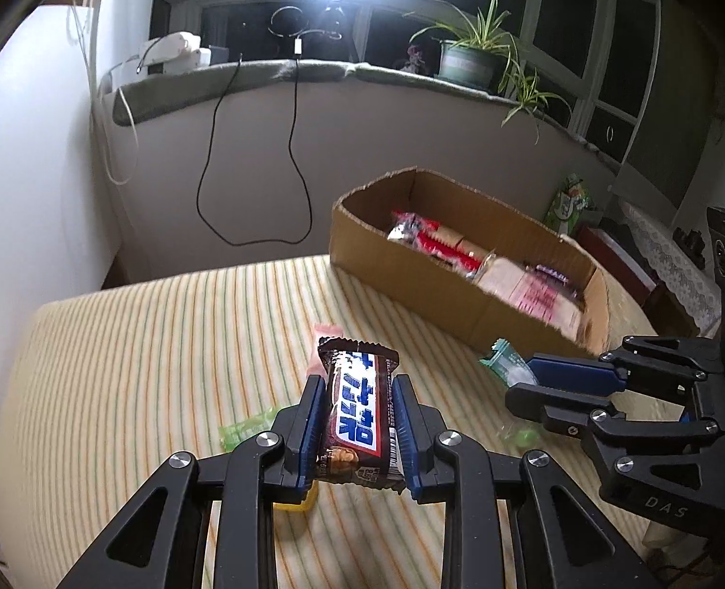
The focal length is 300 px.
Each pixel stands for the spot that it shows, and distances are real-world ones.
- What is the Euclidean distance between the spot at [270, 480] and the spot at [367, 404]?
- Roughly 5.0 centimetres.
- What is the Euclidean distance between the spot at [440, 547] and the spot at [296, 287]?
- Roughly 22.4 centimetres.
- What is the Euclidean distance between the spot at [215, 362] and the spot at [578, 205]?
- Roughly 95.2 centimetres.
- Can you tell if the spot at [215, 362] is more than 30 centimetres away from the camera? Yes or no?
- No.
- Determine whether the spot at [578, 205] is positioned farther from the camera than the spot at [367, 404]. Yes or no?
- Yes.
